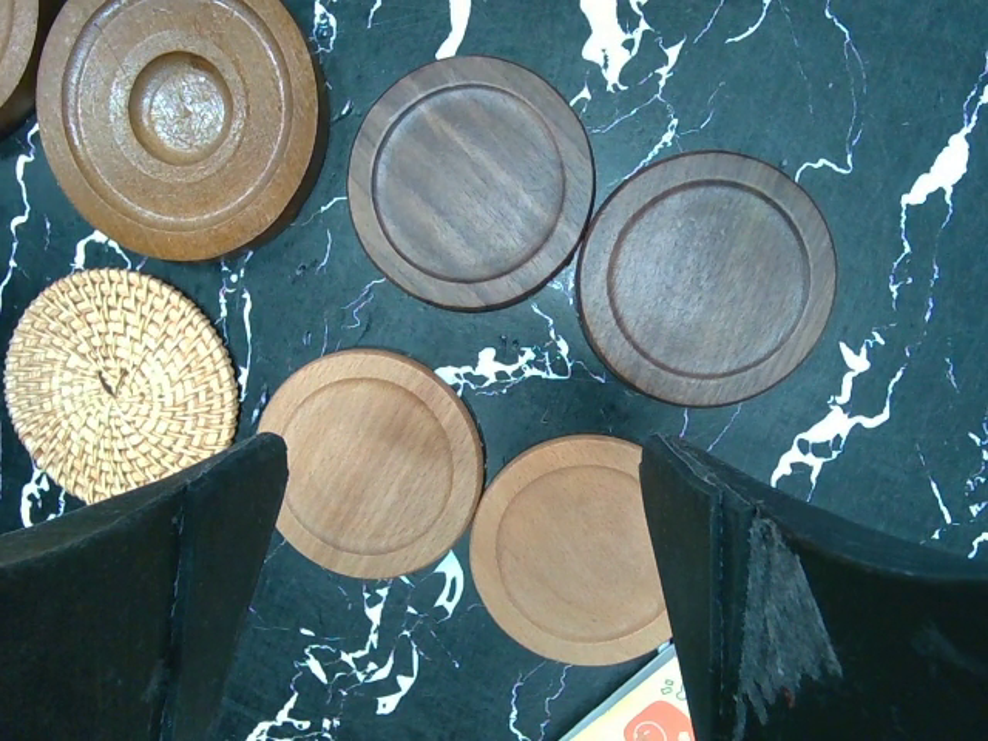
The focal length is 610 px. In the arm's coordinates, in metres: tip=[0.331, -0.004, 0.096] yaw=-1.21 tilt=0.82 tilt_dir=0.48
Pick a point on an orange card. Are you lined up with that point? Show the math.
Orange card: pixel (641, 710)
Where the gripper would land, going straight down: (495, 404)
Error right in the image ≈ 0.057 m
Error up in the image ≈ -0.117 m
Image right, in the arm's axes = (cos(yaw), sin(yaw)) = (cos(-1.21), sin(-1.21)) = (0.353, -0.936)
Image up, in the arm's axes = (-sin(yaw), cos(yaw)) = (0.936, 0.353)
Move = error right × image right + error up × image up = 0.057 × (0.353, -0.936) + (-0.117) × (0.936, 0.353) = (-0.089, -0.095) m
Goal = tip + move = (0.331, -0.004) + (-0.089, -0.095) = (0.242, -0.099) m
Distance to move = √((-0.089)² + (-0.095)²) = 0.130 m
Lined up (within 0.02 m)? 0.130 ≥ 0.02, so no
